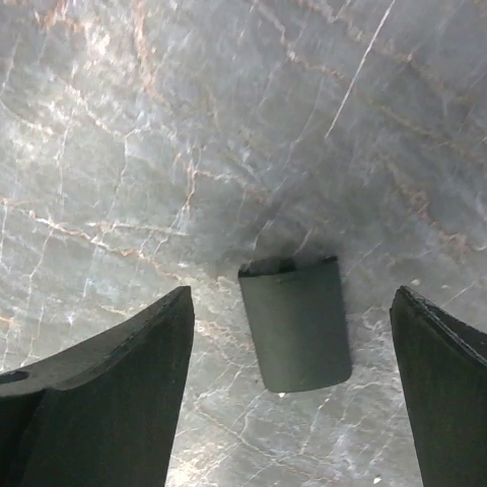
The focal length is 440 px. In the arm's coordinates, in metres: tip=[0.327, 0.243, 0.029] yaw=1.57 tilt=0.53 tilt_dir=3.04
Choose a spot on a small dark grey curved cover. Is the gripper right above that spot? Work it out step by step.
Small dark grey curved cover: at (295, 324)
Spot straight below the gripper: (290, 273)
Error right in the picture ≈ 0.002 m
Error up in the picture ≈ -0.022 m
Picture right, in the arm's axes = (cos(yaw), sin(yaw)) = (cos(1.57), sin(1.57)) = (0.001, 1.000)
Picture up, in the arm's axes = (-sin(yaw), cos(yaw)) = (-1.000, 0.001)
Move = error right × picture right + error up × picture up = 0.002 × (0.001, 1.000) + (-0.022) × (-1.000, 0.001) = (0.022, 0.002) m
Target = tip + move = (0.327, 0.243) + (0.022, 0.002) = (0.349, 0.245) m
Distance to move = √(0.022² + 0.002²) = 0.022 m
Lined up (within 0.02 m)? 0.022 ≥ 0.02, so no
